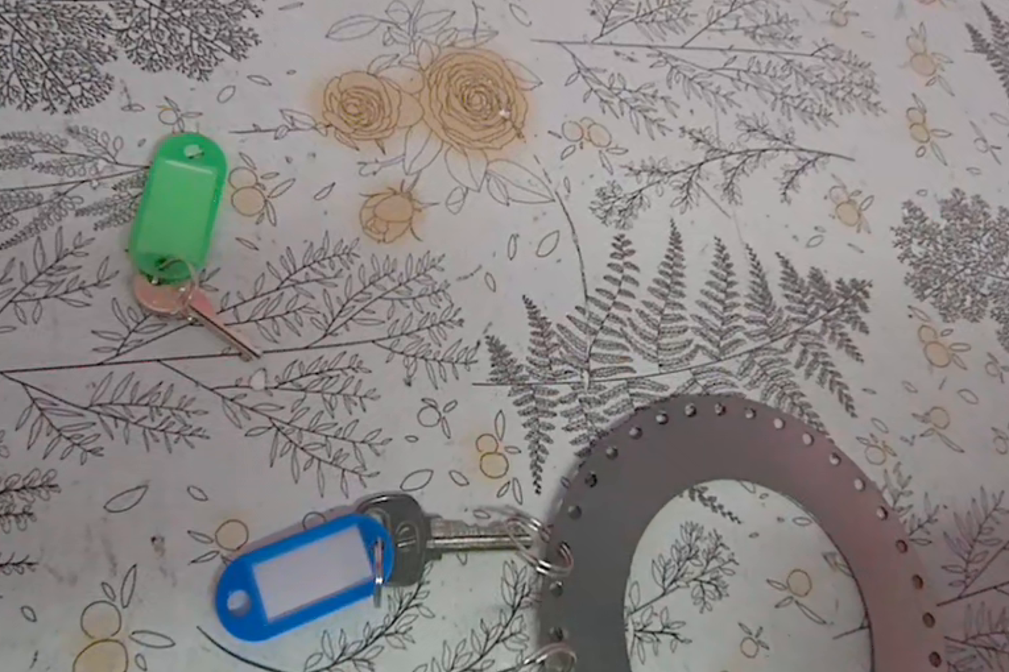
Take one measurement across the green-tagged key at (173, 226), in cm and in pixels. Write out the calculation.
Real size ≈ 4.9 cm
Endpoints: (158, 283), (198, 135)
Size in the image = sqrt((198 - 158)^2 + (283 - 135)^2) = 153 px
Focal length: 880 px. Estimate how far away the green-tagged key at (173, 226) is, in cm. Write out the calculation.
Distance from the camera = focal length * real size / size in the image = 880 * 4.9 / 153 = 28.2 cm
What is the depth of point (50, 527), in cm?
23.2
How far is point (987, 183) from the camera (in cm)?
37.7
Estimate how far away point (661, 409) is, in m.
0.294
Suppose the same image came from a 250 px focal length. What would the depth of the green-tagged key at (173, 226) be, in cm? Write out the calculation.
Distance from the camera = focal length * real size / size in the image = 250 * 4.9 / 153 = 8.0 cm
